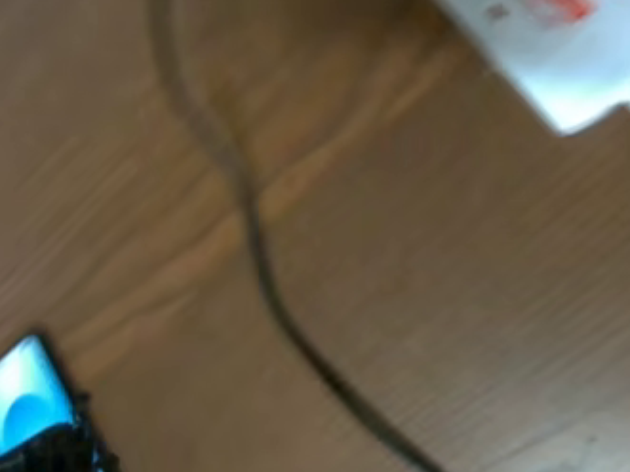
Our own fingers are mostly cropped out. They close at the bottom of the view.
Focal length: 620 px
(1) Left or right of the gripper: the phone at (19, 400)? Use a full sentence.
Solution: From the hand's current position, the phone at (19, 400) is to the left.
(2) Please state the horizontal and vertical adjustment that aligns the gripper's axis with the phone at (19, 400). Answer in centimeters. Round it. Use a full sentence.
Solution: To center the phone at (19, 400) on the tool axis, the gripper moves 22 centimeters to the left and 18 centimeters down.
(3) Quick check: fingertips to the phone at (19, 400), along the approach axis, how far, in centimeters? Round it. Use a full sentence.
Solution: The approach-axis offset between the TCP and the phone at (19, 400) is 22 centimeters.
